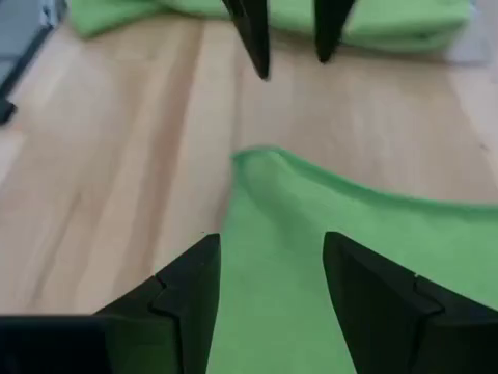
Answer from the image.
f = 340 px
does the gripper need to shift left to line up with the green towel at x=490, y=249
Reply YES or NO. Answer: NO
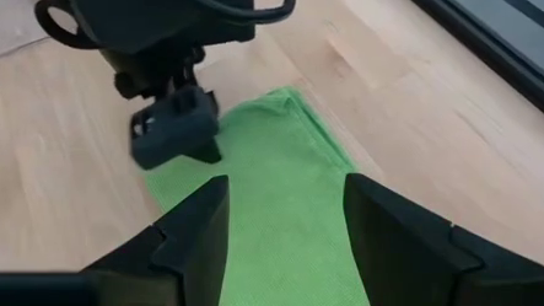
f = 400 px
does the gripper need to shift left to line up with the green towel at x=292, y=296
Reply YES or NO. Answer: NO
